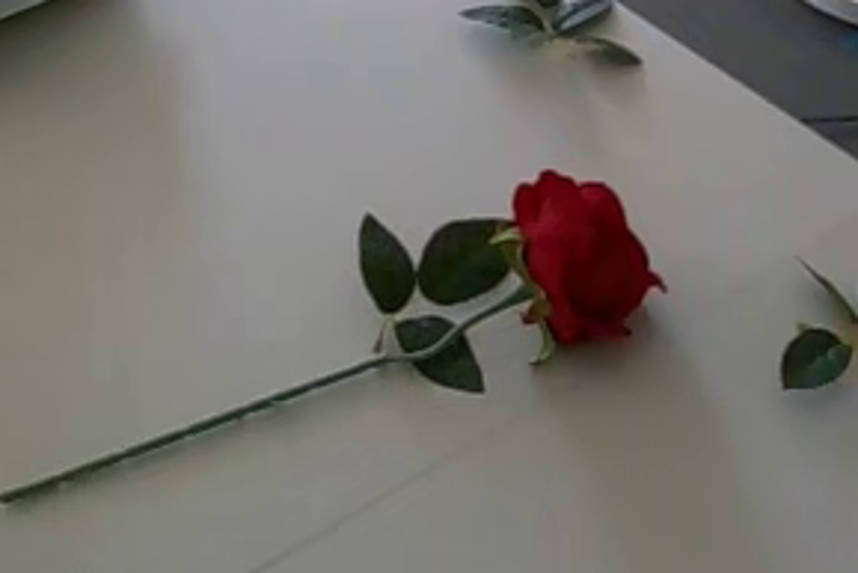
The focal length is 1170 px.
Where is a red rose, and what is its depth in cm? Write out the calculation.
Position in the image: (592, 274)
Edge pixels: (540, 175), (620, 335)
Span in the image = √((620 − 540)² + (335 − 175)²) = 179 px
Actual span ≈ 9.0 cm
Depth = focal length × actual span / span in the image = 1170 × 9.0 / 179 = 58.8 cm
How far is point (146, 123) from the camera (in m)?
0.77
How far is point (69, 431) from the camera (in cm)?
58.9
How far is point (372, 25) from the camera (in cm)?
82.9
